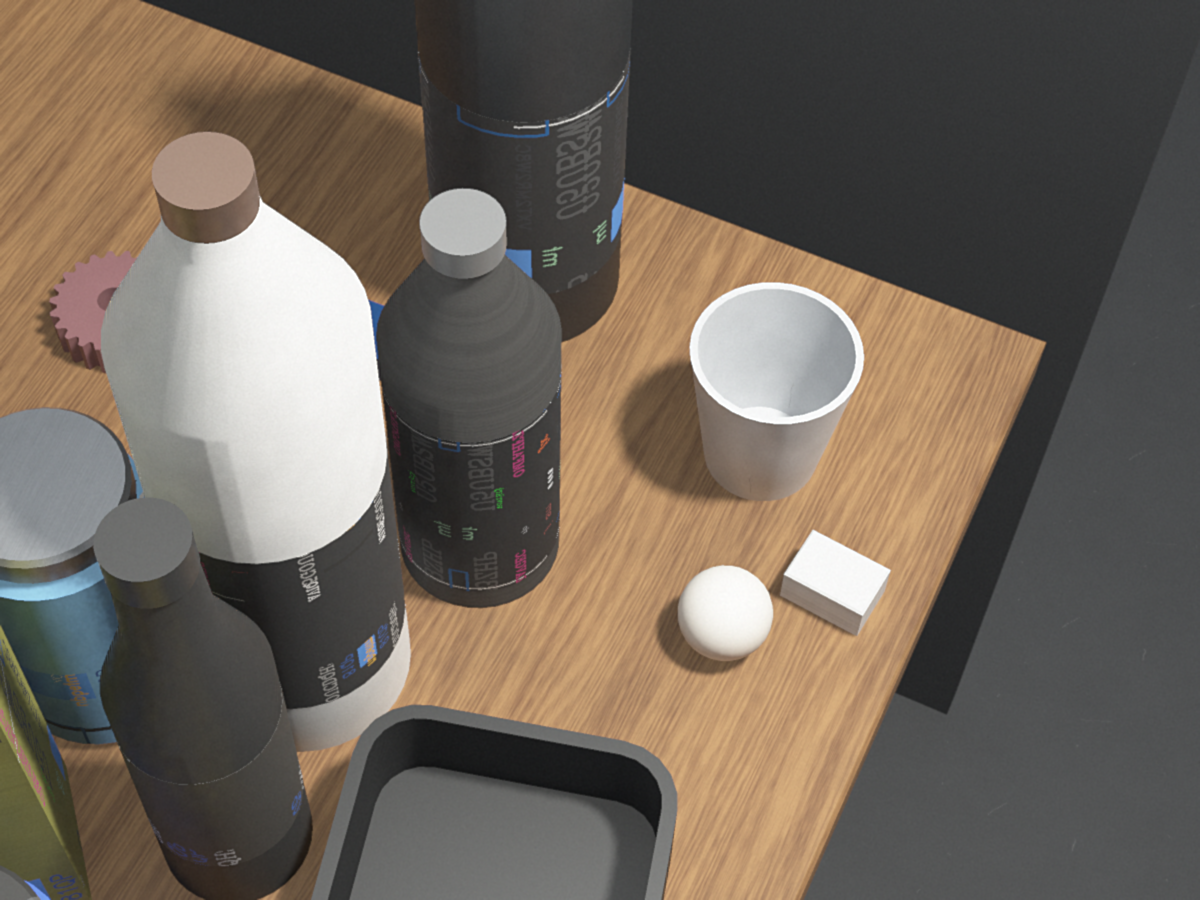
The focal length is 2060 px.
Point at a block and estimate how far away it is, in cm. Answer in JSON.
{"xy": [834, 582], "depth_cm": 87.0}
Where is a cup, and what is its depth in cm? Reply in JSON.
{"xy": [771, 376], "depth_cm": 92.2}
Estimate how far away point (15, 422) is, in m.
0.754
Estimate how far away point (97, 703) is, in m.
0.808
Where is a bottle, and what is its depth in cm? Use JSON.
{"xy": [198, 713], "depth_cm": 68.2}
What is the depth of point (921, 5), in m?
1.104
